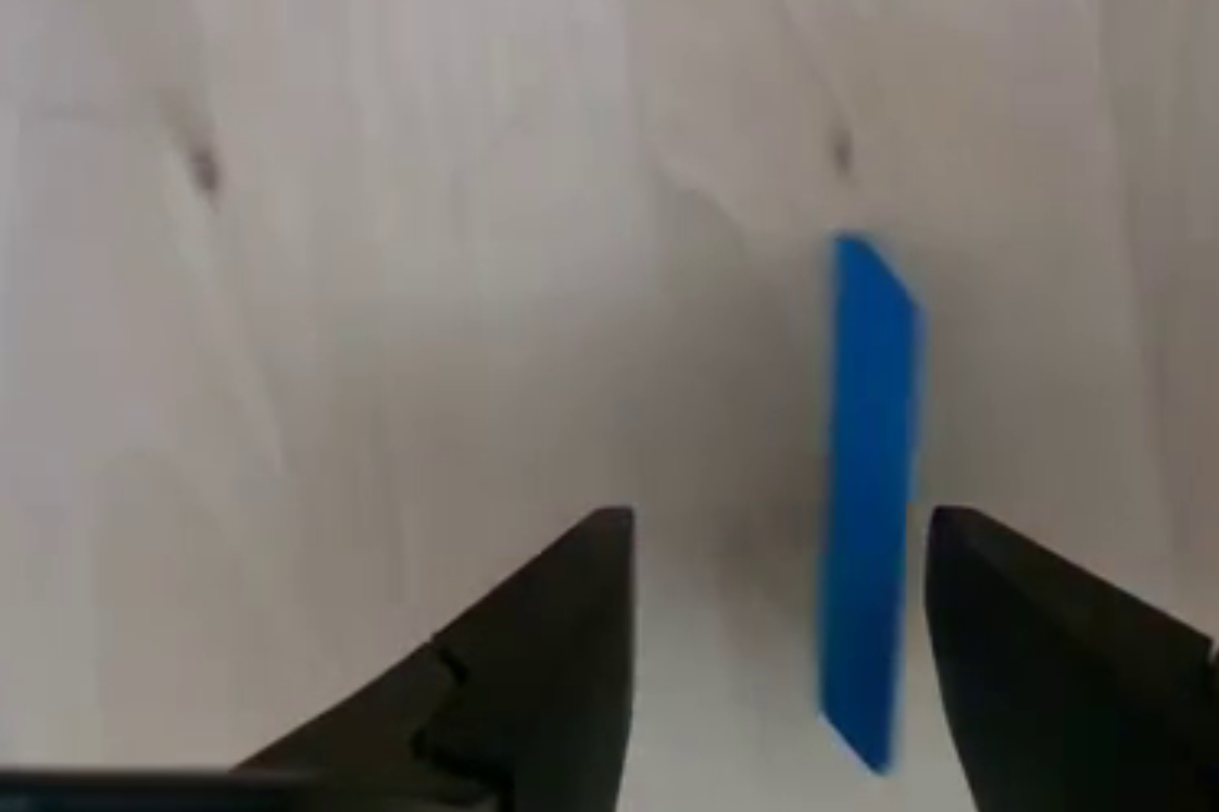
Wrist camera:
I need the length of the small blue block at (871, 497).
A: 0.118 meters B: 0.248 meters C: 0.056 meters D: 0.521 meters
C
